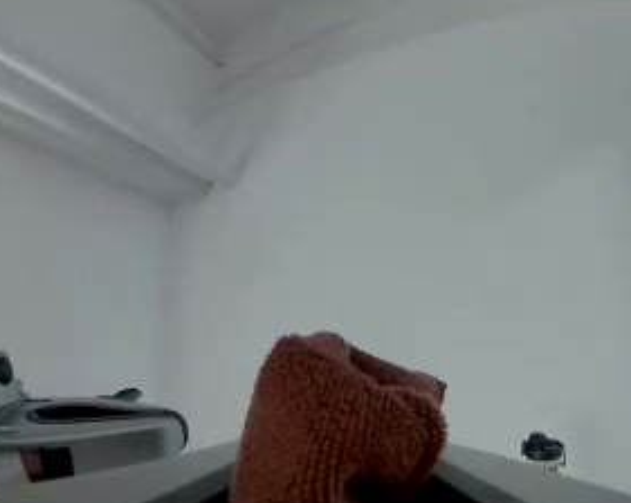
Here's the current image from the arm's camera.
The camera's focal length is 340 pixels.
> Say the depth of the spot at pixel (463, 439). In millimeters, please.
Roughly 891 mm from the viewpoint.
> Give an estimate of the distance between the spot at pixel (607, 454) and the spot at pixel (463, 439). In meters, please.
Roughly 0.437 m.
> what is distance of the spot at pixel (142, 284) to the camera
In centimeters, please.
Approximately 164.3 cm.
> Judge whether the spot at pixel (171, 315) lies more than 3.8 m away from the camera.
no
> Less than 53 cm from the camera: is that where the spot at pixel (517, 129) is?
no
